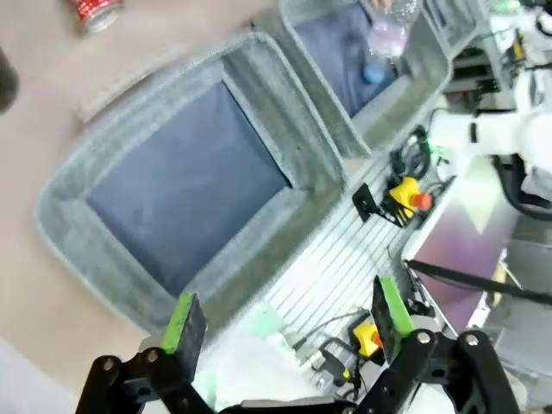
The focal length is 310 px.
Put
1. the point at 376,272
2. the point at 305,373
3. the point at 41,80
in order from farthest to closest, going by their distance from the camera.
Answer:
the point at 376,272
the point at 305,373
the point at 41,80

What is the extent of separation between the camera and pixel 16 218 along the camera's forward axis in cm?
24.2

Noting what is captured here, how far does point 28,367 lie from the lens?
25.1 cm

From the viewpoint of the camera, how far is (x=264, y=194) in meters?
0.401

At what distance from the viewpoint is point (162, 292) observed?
0.335m

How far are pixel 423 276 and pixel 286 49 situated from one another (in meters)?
0.693

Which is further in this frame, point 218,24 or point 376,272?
point 376,272

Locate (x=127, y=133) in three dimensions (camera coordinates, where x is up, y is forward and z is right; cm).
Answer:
(8.2, 29.3, -15.6)

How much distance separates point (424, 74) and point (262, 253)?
0.430 meters

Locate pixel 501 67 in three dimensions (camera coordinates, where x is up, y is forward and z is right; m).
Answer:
(0.899, 1.438, 1.401)

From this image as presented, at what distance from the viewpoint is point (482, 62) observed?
1.724 m

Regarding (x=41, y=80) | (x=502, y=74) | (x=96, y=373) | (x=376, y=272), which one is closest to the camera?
(x=96, y=373)

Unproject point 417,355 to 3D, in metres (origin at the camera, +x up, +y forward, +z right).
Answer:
(-0.044, 0.083, 0.043)

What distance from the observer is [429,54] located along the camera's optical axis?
467 millimetres

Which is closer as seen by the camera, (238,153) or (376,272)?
(238,153)

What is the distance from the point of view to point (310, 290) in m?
0.653

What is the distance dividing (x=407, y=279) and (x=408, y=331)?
2.749 feet

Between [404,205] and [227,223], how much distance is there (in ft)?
1.666

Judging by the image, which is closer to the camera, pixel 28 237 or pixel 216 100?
pixel 28 237

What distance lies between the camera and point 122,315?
24.7cm

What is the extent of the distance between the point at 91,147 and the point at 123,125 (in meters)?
0.079

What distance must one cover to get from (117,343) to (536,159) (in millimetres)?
930

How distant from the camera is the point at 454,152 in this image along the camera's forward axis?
789 mm
